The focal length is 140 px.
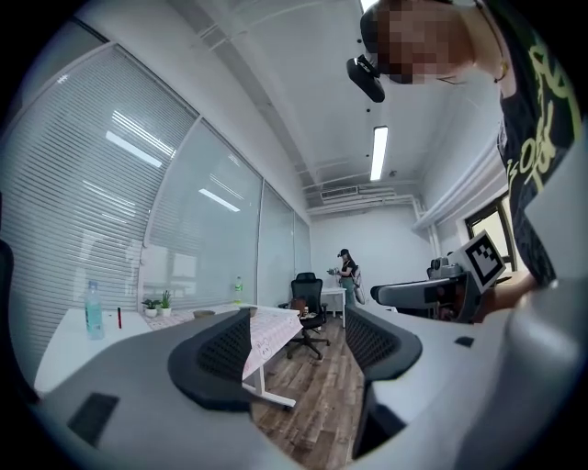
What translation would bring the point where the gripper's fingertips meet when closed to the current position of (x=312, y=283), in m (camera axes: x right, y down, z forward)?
(0.267, 0.694, 2.072)

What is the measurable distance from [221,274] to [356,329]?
4.106 feet

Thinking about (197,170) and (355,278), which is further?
(355,278)

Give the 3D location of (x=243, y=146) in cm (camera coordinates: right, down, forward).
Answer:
(-65.1, -112.5, 145.8)

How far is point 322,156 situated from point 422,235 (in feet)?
10.548

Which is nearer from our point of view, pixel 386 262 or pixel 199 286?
pixel 199 286

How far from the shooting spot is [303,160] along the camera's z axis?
8.962 feet

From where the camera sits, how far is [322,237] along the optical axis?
149.85 inches

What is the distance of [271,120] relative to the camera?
2009 millimetres

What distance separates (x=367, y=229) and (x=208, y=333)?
3.936m

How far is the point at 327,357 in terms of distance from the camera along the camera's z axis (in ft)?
4.556

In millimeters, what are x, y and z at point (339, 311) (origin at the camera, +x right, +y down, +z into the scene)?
(1113, 1904, 3209)

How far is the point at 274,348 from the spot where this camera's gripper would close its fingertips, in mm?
600

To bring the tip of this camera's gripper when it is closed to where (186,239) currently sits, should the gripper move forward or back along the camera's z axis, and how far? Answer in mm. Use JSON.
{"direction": "forward", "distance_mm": 722}

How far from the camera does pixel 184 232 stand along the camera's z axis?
0.817 meters

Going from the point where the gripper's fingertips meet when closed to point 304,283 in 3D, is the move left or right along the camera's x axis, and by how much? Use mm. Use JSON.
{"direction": "right", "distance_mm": 134}

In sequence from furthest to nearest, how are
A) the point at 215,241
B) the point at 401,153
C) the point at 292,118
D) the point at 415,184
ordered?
the point at 415,184 → the point at 401,153 → the point at 292,118 → the point at 215,241

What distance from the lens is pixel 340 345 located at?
1678mm

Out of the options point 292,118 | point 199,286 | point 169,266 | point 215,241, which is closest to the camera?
point 169,266

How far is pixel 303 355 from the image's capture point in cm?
146.1

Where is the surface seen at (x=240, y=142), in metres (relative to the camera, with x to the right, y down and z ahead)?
(-0.669, -1.143, 1.403)

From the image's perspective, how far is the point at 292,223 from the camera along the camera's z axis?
8.988 feet

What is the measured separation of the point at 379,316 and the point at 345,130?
2974mm

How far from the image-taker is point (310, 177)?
3464 mm

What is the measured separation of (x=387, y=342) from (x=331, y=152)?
3252 mm

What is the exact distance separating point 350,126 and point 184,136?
99.07 inches

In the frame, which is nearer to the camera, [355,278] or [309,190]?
[355,278]
